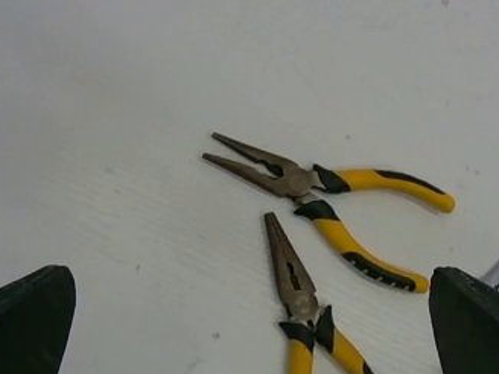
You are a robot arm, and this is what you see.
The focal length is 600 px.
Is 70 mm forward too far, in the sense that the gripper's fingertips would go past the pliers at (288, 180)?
nope
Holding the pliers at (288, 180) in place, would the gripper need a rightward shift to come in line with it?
yep
